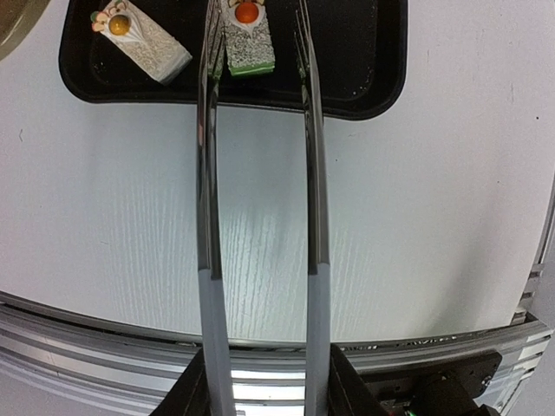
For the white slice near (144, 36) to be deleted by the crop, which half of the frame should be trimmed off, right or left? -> Left.
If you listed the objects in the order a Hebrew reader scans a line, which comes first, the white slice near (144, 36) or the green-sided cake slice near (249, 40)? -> The green-sided cake slice.
